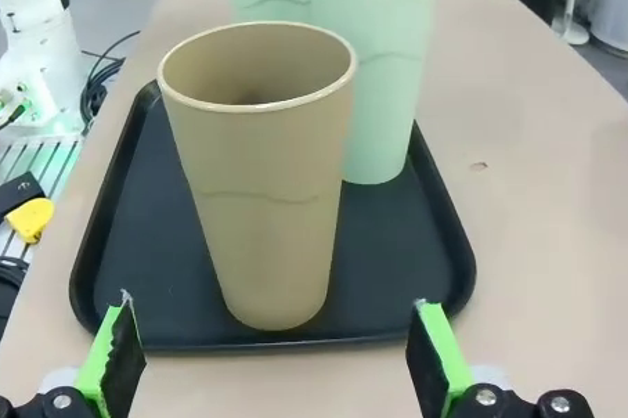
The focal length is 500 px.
### If the brown cup at (241, 111) is towed to the left on screen, is it being pulled toward the mint cup at (374, 0)?
Options: no | yes
no

### Suppose the brown cup at (241, 111) was accidentally set down in the mint cup at (374, 0)'s spot. To return it, should it go right or left in this view?
Options: left | right
left

### If the brown cup at (241, 111) were perfectly sharp in this shot, would any blur on the mint cup at (374, 0) come from it being in front of the focus or behind the focus?
Options: behind the focus | in front of the focus
behind the focus

### Using screen coordinates where y increases downward, is the dy needed to move a cursor from the mint cup at (374, 0) to the brown cup at (241, 111) negative or positive?
Options: negative | positive
positive

